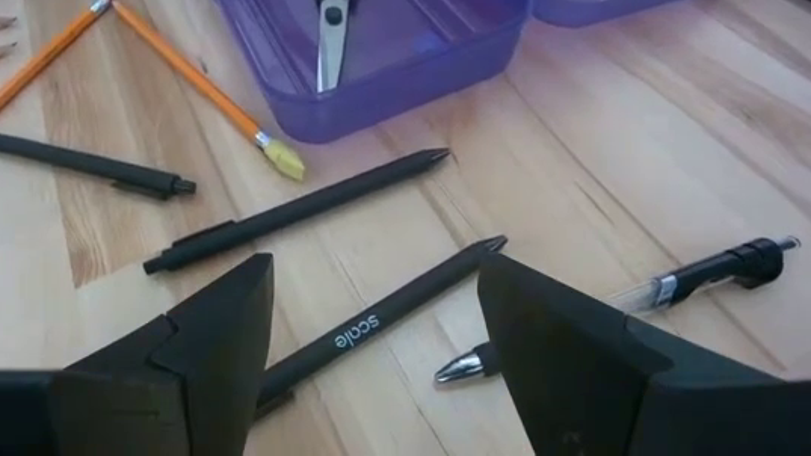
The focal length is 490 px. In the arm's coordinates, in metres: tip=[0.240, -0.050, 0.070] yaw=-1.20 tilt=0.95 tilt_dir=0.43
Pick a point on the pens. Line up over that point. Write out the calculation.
Pens: at (366, 320)
Spot straight below the gripper: (383, 370)
Error right in the picture ~ -0.005 m
Error up in the picture ~ 0.017 m
Picture right, in the arm's axes = (cos(yaw), sin(yaw)) = (cos(-1.20), sin(-1.20)) = (0.362, -0.932)
Picture up, in the arm's axes = (-sin(yaw), cos(yaw)) = (0.932, 0.362)
Move = error right * picture right + error up * picture up = -0.005 * (0.362, -0.932) + 0.017 * (0.932, 0.362) = (0.014, 0.011) m
Target = tip + move = (0.240, -0.050) + (0.014, 0.011) = (0.254, -0.039) m
Length of the move = sqrt(0.014**2 + 0.011**2) = 0.018 m
Lined up before the move (within 0.02 m)? 0.018 < 0.02, so yes
